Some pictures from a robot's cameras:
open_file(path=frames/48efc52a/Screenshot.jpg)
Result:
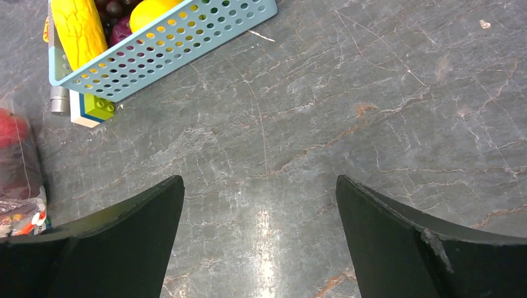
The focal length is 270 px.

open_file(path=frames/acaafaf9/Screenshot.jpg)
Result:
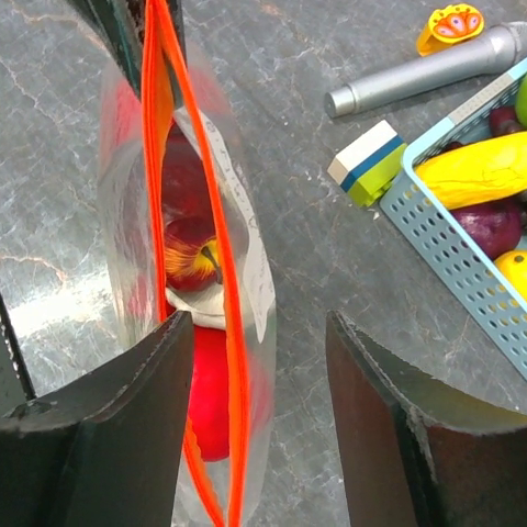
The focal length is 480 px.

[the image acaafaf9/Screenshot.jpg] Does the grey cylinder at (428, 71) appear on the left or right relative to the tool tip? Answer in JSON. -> {"result": "right"}
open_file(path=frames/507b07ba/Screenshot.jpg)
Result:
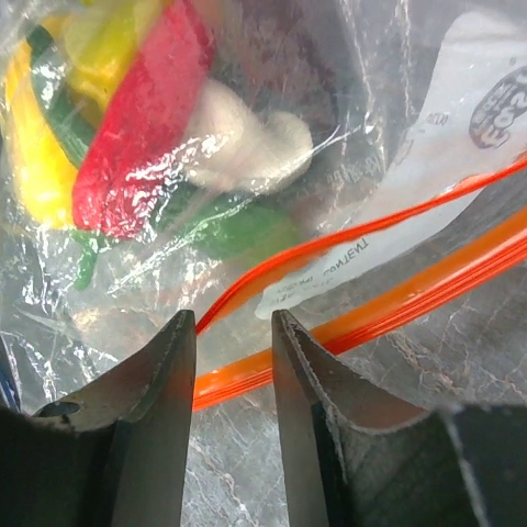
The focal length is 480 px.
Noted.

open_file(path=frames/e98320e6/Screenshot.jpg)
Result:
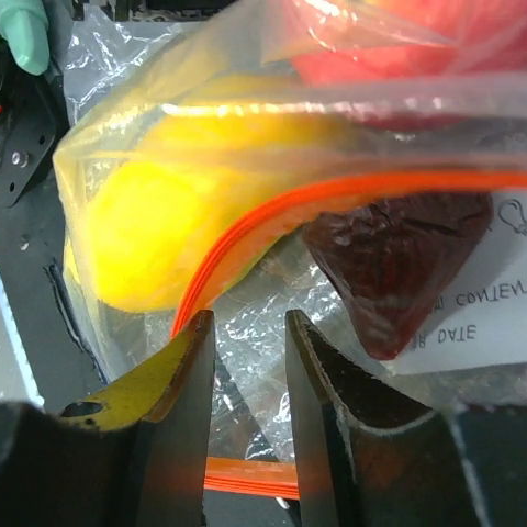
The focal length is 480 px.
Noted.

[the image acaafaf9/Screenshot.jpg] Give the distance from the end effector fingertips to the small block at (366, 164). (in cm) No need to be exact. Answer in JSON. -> {"result_cm": 31}
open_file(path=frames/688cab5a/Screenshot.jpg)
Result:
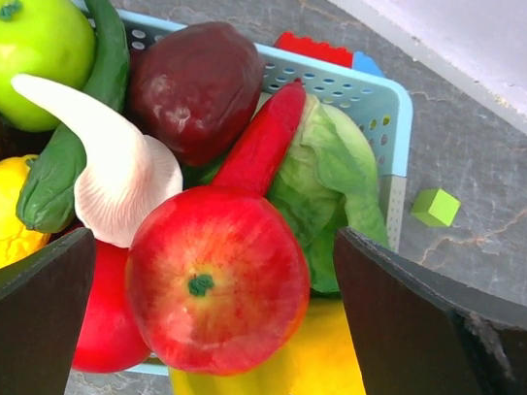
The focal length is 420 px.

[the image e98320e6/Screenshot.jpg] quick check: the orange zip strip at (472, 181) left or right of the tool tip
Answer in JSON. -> {"result": "right"}
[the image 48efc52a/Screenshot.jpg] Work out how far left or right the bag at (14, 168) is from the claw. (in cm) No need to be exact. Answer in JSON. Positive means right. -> {"right_cm": -35}
